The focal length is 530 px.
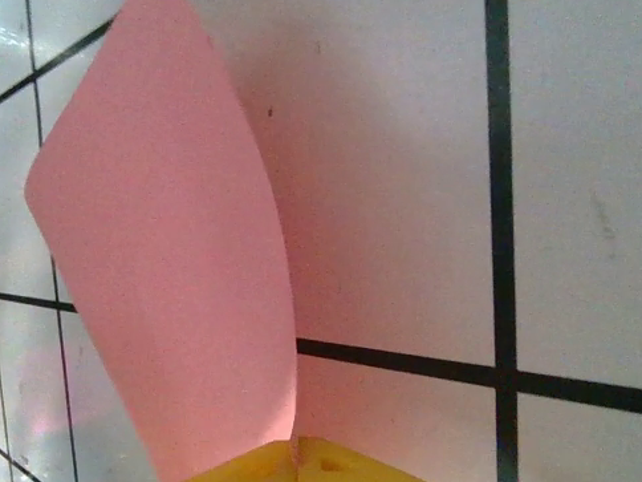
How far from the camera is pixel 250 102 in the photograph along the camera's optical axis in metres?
0.133

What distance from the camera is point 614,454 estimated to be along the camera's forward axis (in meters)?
0.083

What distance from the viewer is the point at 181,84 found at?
0.426 feet

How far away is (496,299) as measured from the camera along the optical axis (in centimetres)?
9.4

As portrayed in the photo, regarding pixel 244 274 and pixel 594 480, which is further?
pixel 244 274

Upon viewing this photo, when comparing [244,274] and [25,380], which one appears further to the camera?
[25,380]

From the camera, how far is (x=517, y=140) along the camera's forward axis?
0.091 m

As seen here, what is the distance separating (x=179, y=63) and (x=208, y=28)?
0.020 meters

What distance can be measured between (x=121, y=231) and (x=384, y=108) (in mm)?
98

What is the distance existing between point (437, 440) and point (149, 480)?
126 millimetres

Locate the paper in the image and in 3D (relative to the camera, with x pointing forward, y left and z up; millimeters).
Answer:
(179,256), at (147, 40, -5)

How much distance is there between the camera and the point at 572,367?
8.7 cm

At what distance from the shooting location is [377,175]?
0.359ft

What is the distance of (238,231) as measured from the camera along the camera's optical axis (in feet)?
0.422

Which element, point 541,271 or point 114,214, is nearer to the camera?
point 541,271

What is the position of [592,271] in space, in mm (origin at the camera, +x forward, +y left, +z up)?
(84, -42, -5)

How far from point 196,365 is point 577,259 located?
0.343ft

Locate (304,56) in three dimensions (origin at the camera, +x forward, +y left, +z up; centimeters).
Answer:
(12.0, 0.4, 4.1)
